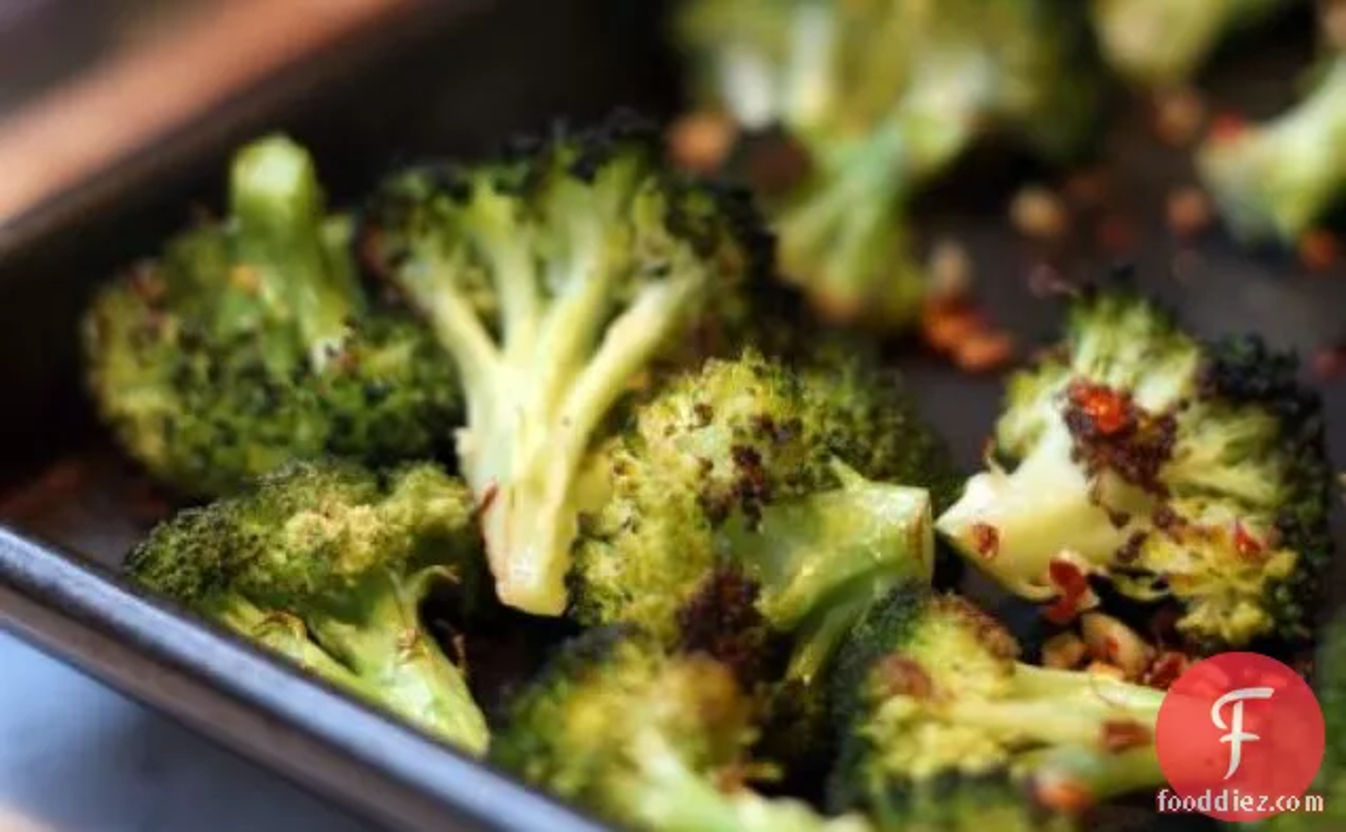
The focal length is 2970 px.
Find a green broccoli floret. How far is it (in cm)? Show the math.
Location: (561, 312)
Opposite edges: (502, 600), (612, 121)
Size in pixels = √((612 - 502)² + (600 - 121)²) = 491 px
True size ≈ 6.2 cm
Depth = focal length × true size / size in pixels = 2970 × 6.2 / 491 = 37.5 cm
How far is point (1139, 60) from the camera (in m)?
0.48
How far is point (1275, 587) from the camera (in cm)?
34.5
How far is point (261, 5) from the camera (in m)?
0.48
